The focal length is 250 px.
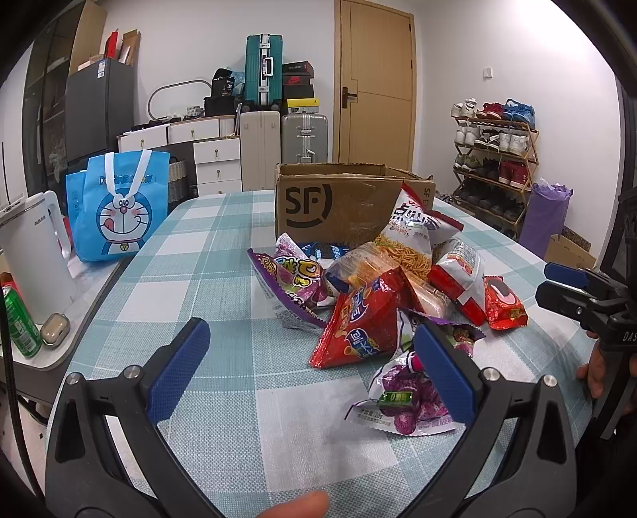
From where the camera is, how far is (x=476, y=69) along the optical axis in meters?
1.400

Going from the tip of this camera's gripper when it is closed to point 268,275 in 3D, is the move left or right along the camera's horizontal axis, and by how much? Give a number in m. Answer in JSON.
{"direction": "left", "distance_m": 0.032}

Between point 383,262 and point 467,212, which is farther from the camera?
point 467,212

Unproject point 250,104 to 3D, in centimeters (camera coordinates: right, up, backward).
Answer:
(-46.9, 111.2, -161.6)

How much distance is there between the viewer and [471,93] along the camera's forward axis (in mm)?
1577

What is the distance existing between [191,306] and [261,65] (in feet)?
6.305

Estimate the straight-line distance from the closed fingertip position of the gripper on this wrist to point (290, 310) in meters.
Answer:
0.059

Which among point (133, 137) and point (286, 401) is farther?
point (133, 137)

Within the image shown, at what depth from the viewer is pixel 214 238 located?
36.9cm

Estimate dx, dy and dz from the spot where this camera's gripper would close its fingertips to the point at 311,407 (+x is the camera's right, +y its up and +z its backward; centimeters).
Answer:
(0.0, -7.0, -0.7)

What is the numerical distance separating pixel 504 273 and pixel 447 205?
13.55 inches

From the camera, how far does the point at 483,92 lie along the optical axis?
56.04 inches

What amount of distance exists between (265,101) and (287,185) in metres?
1.746

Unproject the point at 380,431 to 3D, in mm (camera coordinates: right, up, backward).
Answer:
(44, -115, -119)

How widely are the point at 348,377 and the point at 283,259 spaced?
108mm

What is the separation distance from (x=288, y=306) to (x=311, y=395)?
0.229ft

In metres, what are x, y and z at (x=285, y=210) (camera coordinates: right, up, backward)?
(-0.029, 0.043, -0.272)

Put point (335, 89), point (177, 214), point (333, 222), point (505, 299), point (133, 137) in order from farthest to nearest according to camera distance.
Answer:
1. point (335, 89)
2. point (133, 137)
3. point (177, 214)
4. point (333, 222)
5. point (505, 299)

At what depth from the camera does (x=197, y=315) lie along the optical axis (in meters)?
0.213

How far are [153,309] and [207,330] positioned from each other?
0.159m

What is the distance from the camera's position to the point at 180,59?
155.1cm

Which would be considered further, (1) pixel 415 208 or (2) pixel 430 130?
(2) pixel 430 130

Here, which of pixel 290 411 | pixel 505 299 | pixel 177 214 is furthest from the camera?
pixel 177 214

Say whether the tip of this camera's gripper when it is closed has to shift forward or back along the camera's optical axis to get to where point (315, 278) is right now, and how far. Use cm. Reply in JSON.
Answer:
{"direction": "forward", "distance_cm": 6.9}

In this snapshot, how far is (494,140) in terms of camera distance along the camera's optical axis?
1.219 metres

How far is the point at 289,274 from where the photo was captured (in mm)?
198

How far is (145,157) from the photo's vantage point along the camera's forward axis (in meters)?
0.447
